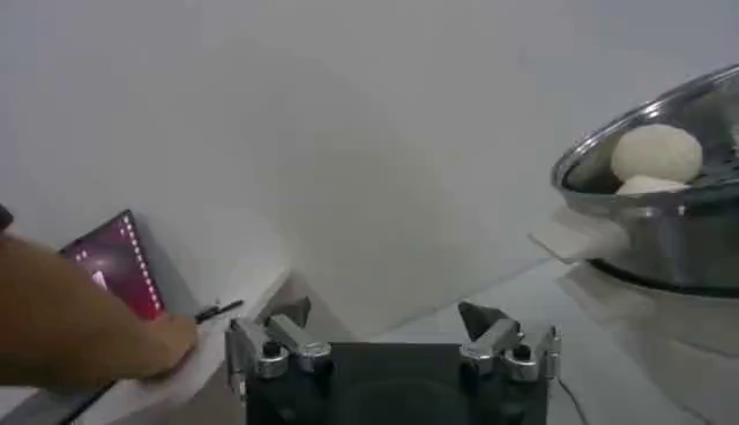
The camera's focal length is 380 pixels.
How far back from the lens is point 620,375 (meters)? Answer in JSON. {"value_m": 0.381}
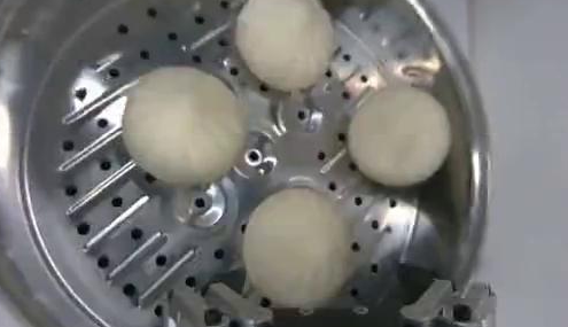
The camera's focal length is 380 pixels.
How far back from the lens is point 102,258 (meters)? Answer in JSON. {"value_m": 0.239}
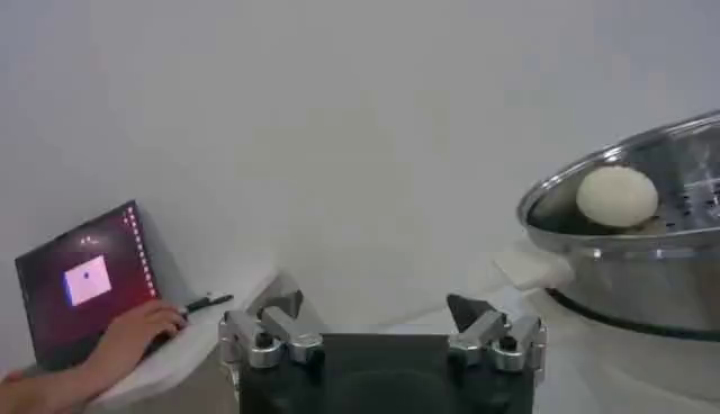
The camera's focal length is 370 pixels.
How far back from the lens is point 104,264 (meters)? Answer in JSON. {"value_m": 0.828}
